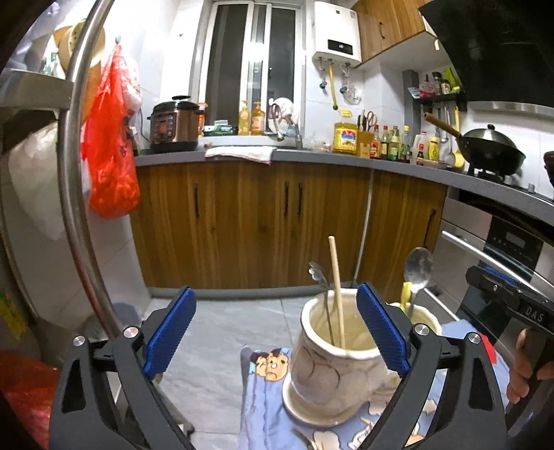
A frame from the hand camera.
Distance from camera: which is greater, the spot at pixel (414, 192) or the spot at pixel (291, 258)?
spot at pixel (291, 258)

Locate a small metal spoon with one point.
(318, 275)

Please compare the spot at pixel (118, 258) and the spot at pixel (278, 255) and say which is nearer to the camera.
spot at pixel (118, 258)

